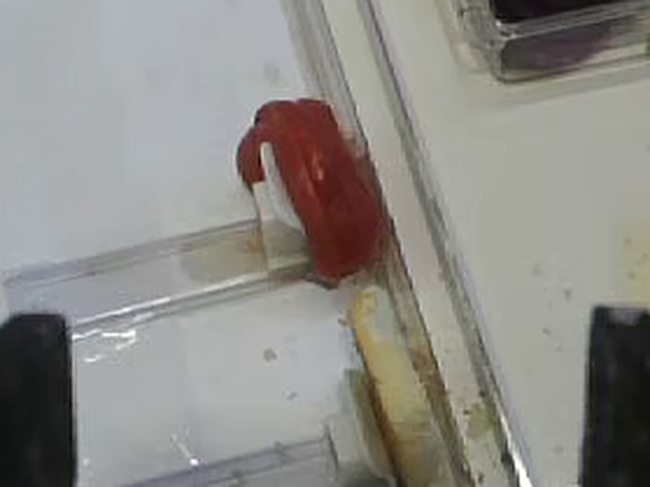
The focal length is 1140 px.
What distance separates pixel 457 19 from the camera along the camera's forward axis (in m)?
0.546

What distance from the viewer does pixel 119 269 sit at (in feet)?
1.628

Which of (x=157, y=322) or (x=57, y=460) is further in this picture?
(x=157, y=322)

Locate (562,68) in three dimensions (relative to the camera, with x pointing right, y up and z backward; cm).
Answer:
(11.1, 8.2, -52.8)

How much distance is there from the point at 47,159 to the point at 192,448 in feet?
0.509

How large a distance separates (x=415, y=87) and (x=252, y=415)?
6.78 inches

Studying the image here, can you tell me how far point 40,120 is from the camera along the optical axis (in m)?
0.535

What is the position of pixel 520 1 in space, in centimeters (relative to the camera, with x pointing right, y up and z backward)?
(9.2, 11.4, -52.8)

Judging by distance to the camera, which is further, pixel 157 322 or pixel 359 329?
pixel 157 322

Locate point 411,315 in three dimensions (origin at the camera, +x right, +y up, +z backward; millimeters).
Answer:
(35, -29, -475)

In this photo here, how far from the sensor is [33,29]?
0.561 meters

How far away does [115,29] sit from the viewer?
0.559 m

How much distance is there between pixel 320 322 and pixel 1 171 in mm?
166

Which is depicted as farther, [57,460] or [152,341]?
[152,341]

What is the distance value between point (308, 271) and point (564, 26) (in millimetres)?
153

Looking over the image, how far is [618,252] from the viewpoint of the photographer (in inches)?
19.13

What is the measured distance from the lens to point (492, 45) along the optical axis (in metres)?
0.490

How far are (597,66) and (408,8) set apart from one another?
0.095 metres

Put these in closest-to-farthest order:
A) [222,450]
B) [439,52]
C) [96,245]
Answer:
[222,450]
[96,245]
[439,52]

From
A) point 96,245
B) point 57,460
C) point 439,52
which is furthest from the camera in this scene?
point 439,52

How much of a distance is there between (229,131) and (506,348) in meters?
0.162

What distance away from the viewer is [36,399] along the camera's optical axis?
10.7 cm

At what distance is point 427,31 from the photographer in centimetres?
54.6
